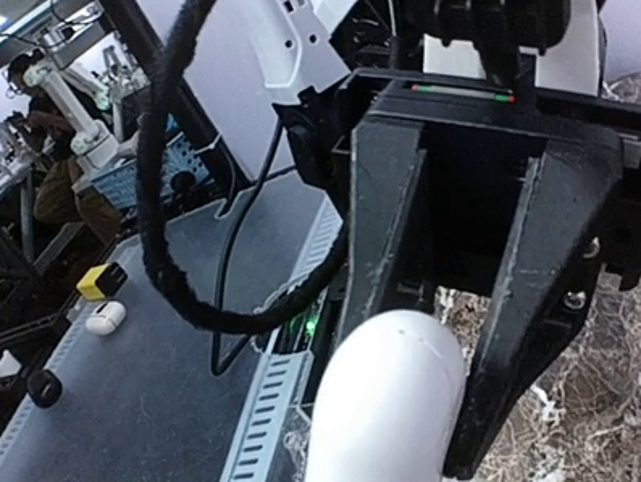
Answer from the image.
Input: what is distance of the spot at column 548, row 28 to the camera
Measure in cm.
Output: Approx. 10.2 cm.
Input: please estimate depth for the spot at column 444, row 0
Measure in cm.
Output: Approx. 10.7 cm.
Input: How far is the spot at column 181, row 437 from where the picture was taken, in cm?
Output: Approx. 39.4 cm.
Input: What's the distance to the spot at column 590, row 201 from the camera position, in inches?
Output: Approx. 4.5 in.
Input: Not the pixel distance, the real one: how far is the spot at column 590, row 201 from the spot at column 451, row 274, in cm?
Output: Approx. 6.3 cm.
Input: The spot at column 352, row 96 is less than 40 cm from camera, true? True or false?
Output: True.
